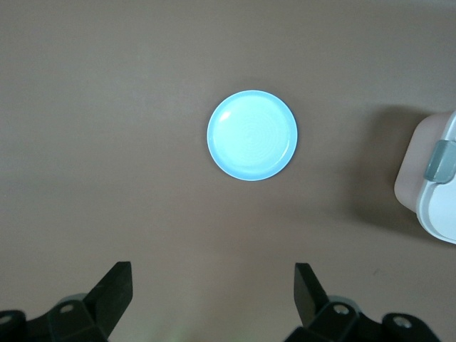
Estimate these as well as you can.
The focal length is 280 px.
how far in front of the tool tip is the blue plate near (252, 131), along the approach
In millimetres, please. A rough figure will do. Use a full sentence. Ignoring sideways offset, the blue plate near (252, 131) is ahead of the fingertips along the tool axis by 429mm.
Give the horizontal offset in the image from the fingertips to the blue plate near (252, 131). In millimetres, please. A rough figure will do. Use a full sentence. With respect to the gripper tips, the lateral displacement of the blue plate near (252, 131) is 56mm to the right.
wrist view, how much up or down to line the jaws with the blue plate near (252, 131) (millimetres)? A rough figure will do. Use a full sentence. In the gripper frame, the vertical correction needed to align with the blue plate near (252, 131) is 115mm up.
